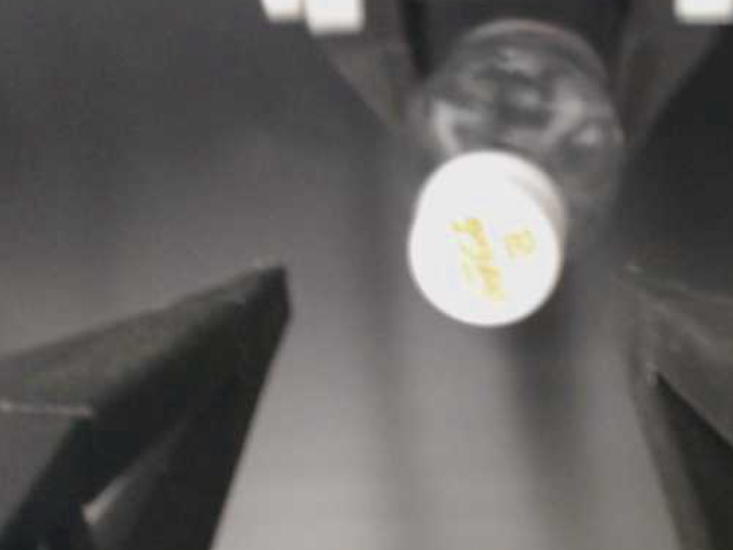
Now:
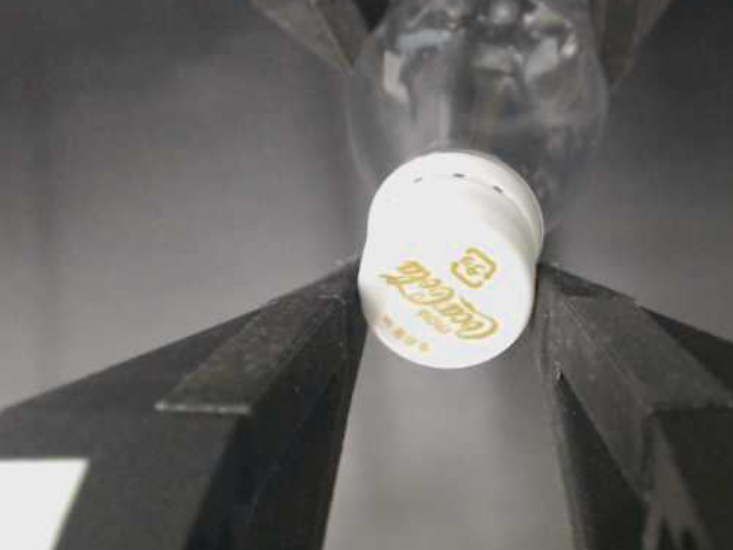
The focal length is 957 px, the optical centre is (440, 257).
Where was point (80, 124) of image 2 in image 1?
[127, 171]
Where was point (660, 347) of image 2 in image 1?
on the gripper
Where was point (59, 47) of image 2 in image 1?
[121, 100]
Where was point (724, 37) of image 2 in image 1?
[711, 143]
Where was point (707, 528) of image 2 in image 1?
on the gripper
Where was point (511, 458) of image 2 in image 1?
[488, 530]
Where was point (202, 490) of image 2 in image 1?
on the gripper
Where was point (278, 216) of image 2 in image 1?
[296, 272]
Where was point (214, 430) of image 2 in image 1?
on the gripper
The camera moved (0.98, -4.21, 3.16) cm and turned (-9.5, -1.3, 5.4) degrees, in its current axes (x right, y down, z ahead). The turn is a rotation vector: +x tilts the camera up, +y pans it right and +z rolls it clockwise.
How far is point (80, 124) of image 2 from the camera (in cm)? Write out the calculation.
In image 1: (127, 171)
Lens distortion: small
With the camera's turn undone = (127, 171) rotated by (9.5, 1.3, -5.4) degrees = (129, 38)
Shift in y = 38 - 124 = -86 px
Pixels from centre = 38 - 257 = -219 px
Depth = (focal length * move down - pixels from centre * move ahead) / shift = (957 * (-4.21) - (-219) * 3.16) / (-86) = (-4028.97 - (-692.04)) / (-86) = -3336.93 / (-86) = 38.8 cm
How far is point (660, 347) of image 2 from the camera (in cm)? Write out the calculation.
In image 1: it moves with the camera, so can't triangulate
Estimated depth ~ 10.8 cm
